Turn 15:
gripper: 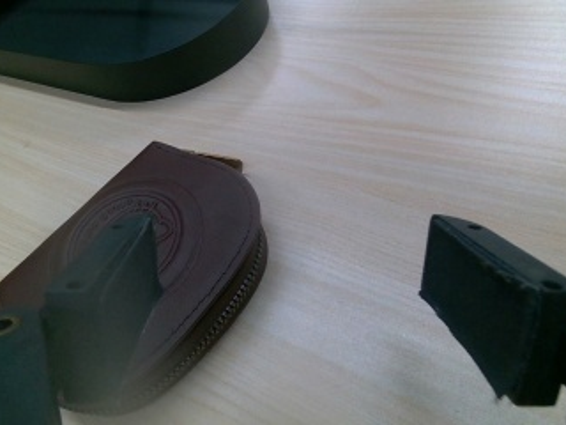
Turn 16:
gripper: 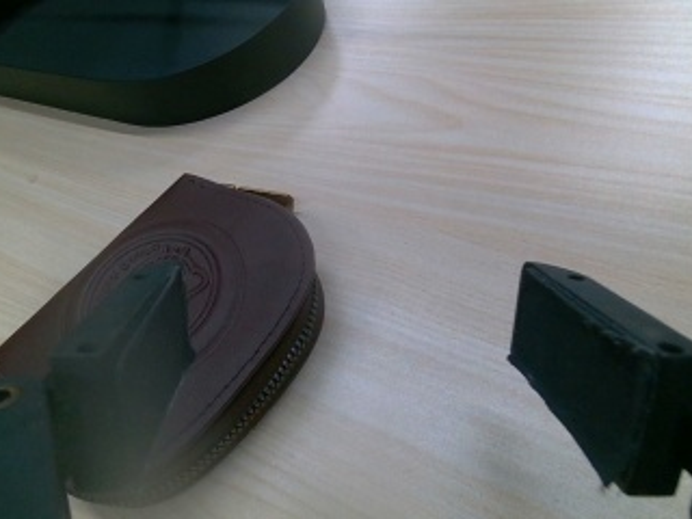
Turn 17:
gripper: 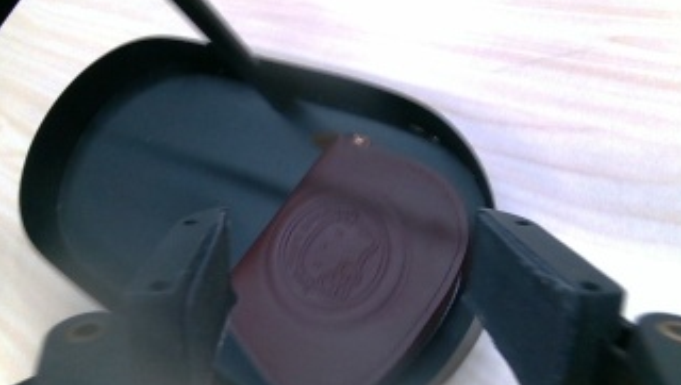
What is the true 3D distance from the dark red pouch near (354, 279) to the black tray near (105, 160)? ~0.212 m
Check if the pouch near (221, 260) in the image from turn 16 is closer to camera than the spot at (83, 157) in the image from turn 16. Yes
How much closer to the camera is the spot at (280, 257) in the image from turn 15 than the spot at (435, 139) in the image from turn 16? 0.038 m
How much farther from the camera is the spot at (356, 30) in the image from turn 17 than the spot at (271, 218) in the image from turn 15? 0.097 m
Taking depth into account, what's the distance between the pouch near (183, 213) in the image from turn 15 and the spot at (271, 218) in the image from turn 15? ~0.043 m
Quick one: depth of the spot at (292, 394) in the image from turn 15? ~0.137 m
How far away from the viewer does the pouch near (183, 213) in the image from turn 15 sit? ~0.155 m
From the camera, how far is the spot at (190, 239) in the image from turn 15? ~0.147 m
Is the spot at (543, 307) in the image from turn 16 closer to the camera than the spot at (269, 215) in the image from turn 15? Yes
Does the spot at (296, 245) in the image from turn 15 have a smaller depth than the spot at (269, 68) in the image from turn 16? Yes
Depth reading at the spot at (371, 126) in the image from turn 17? ~0.241 m
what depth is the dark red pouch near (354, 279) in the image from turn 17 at ~0.182 m
